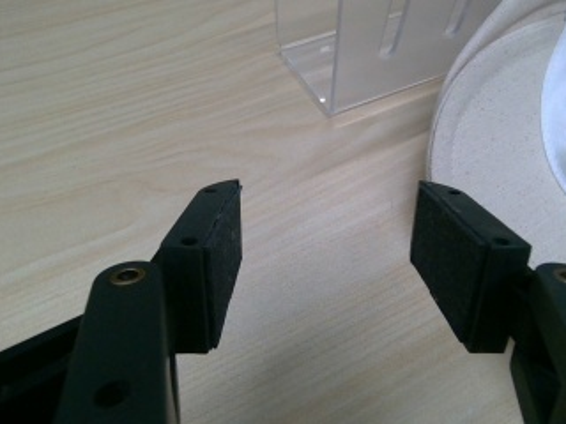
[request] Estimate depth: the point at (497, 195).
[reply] Close to 16.6 centimetres.
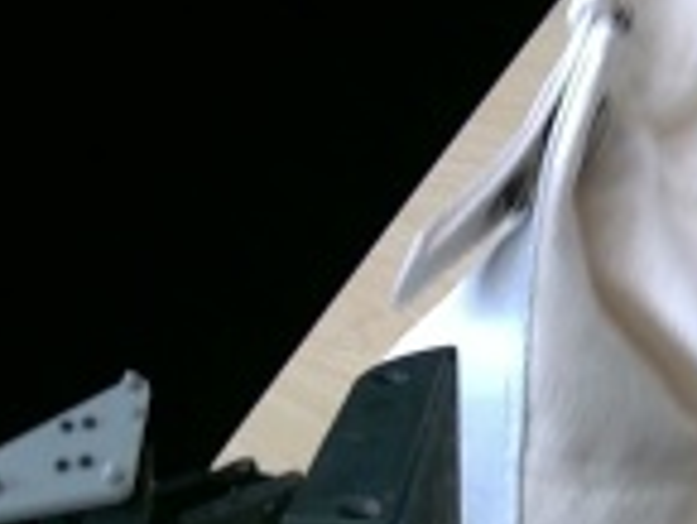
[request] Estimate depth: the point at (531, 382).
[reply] Close to 15.1 centimetres.
